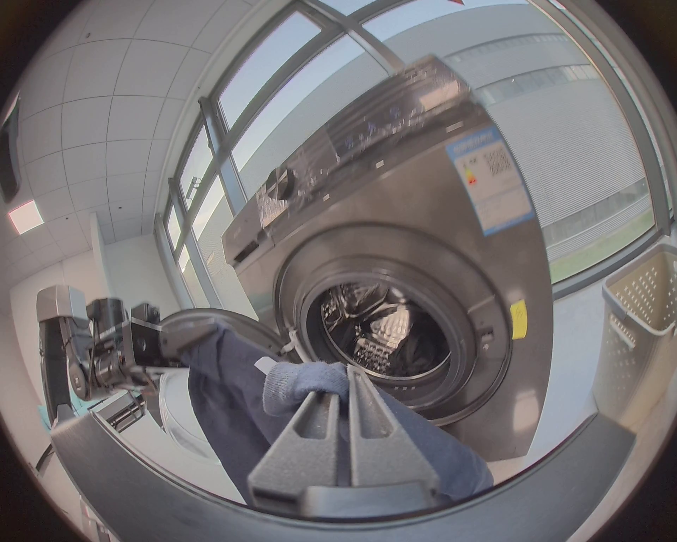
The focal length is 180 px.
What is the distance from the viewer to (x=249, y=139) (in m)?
1.207

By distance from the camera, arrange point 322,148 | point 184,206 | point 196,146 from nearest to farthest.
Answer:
1. point 322,148
2. point 196,146
3. point 184,206

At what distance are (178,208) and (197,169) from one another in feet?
2.930

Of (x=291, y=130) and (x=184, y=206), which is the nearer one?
(x=291, y=130)

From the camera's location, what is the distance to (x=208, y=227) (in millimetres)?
1781

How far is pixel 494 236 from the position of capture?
0.543ft

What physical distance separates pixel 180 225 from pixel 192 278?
84.6 cm

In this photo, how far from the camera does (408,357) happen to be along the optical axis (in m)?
0.417

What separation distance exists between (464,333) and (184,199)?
3.099 metres

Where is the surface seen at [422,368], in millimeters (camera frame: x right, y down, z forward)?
(205, 245, 395)

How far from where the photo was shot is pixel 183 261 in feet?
8.144

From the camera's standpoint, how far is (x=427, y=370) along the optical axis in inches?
15.26

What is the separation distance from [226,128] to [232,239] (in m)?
1.680

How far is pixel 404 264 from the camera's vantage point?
23.9 cm

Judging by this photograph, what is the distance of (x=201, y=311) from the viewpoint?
13.67 inches

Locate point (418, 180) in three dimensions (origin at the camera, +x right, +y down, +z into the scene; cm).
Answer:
(9.1, -10.4, 18.9)

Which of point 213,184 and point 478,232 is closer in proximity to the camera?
point 478,232

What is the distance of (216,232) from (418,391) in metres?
2.138

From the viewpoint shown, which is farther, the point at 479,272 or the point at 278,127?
the point at 278,127

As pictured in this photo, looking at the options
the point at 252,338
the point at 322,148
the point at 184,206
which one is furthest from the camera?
the point at 184,206

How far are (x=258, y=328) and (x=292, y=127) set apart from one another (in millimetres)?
1274

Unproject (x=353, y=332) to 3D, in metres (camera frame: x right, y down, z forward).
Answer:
(0.051, 0.229, 0.650)

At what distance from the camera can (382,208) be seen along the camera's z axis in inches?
8.71
